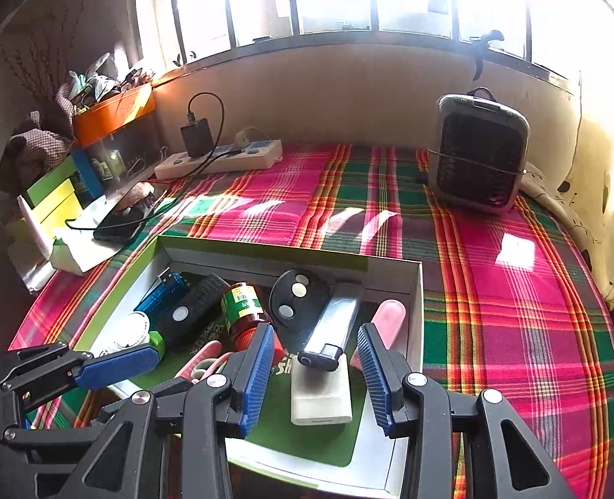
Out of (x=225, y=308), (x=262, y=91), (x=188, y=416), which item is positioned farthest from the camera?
(x=262, y=91)

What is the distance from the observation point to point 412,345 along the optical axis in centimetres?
14.4

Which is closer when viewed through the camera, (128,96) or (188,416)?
(188,416)

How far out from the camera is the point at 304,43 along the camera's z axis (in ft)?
1.182

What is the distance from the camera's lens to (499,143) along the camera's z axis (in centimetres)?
20.3

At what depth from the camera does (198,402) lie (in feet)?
0.209

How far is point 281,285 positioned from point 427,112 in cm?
39.8

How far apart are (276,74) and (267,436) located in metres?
0.528

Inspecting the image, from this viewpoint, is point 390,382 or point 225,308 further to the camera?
point 225,308

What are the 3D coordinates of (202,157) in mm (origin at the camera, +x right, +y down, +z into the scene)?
(-191, -170, 432)

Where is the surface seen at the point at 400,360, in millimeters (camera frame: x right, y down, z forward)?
(35, 41, 87)

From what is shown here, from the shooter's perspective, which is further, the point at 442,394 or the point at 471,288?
the point at 471,288

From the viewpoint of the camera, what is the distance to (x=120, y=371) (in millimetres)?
113

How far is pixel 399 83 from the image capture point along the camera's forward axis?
0.359 meters

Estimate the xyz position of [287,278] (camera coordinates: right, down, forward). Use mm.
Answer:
(-13, 21, 183)

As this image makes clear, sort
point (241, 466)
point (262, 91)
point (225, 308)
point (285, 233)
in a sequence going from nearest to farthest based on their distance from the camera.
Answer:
point (241, 466) < point (225, 308) < point (285, 233) < point (262, 91)

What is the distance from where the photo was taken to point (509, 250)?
0.215 m

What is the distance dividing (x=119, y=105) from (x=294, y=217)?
498 millimetres

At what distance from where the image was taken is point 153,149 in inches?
22.08

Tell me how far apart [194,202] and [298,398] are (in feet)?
1.020

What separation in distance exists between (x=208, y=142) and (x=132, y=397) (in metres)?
0.471

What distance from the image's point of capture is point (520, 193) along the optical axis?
0.300 m

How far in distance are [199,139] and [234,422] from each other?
0.470m
